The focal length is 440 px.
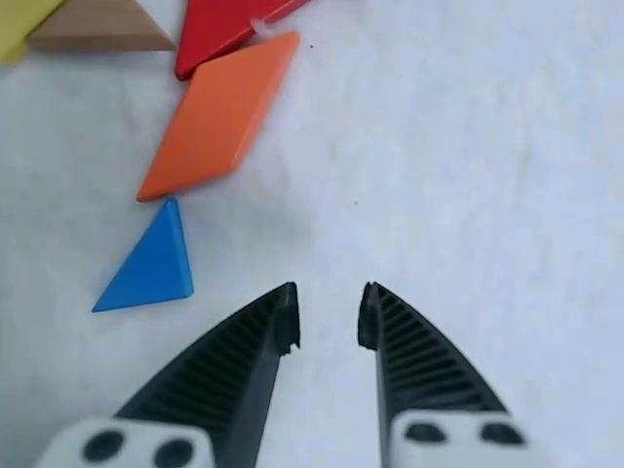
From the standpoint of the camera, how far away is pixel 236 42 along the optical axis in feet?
0.483

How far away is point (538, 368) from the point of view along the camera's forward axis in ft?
0.564

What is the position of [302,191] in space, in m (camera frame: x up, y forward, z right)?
(0.013, 0.160, -0.001)

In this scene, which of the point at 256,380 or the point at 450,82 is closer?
the point at 256,380

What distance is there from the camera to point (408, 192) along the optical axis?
6.37 inches

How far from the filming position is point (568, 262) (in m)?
0.168

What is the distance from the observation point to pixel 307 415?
6.71 inches

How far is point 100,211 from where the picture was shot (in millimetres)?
158

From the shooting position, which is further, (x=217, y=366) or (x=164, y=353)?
(x=164, y=353)

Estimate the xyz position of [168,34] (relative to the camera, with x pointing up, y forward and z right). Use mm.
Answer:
(66, 152, -47)

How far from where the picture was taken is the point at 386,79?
157 millimetres

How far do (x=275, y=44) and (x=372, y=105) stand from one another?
4.0cm

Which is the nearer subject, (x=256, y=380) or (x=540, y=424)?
(x=256, y=380)

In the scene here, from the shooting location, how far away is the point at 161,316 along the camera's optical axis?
164mm

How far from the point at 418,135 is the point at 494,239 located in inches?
1.90

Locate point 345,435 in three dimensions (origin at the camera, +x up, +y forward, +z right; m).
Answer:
(-0.081, 0.172, 0.015)

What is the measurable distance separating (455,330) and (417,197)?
0.174 ft

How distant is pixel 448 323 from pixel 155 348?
11.0 cm

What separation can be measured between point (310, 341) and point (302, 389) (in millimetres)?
19

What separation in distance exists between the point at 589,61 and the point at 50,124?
0.630 feet

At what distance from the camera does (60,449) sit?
0.234ft
